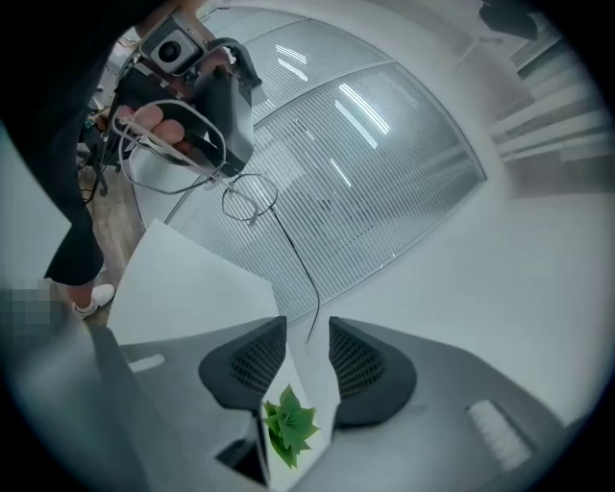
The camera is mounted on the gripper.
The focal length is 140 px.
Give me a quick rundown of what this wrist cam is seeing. A fisheye view of an indoor space with a white surface and a large ribbed, translucent panel reflecting the ceiling lights. A person at the upper left is holding a dark device with a cable looping off it. The gripper's two dark ribbed fingers are at the bottom, with a green leafy item near them.
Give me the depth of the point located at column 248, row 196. 712 mm
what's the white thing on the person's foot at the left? A shoe
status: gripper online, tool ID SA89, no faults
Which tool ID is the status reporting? The status reports tool ID SA89.
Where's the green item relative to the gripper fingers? Just below and between them
